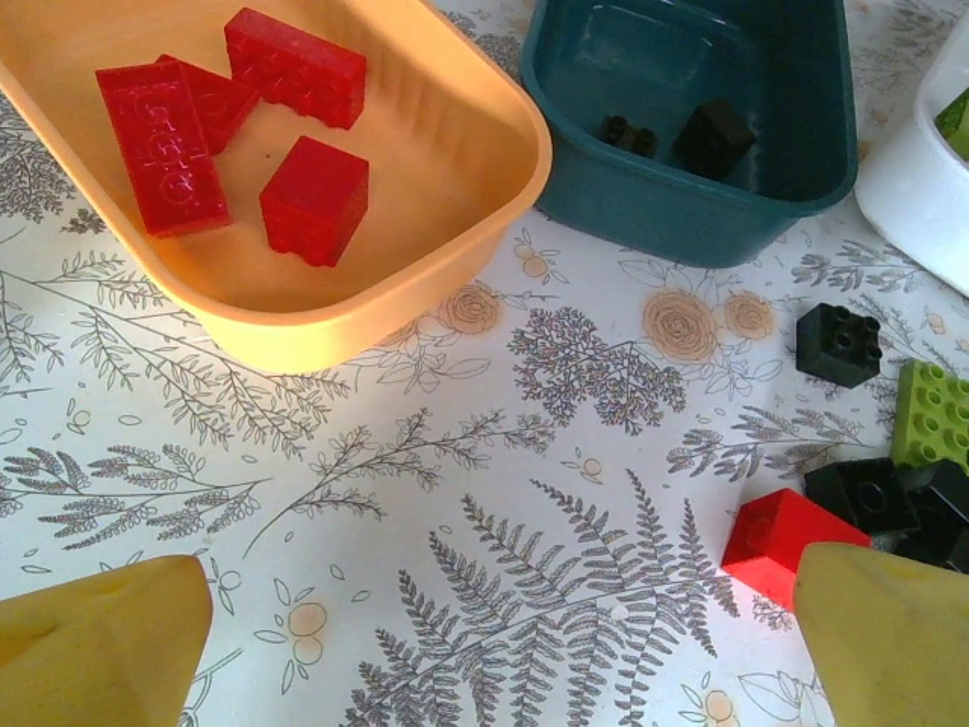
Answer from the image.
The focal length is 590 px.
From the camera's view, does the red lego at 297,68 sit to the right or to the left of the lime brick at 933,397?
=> left
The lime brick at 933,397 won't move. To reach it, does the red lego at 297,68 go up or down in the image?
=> down
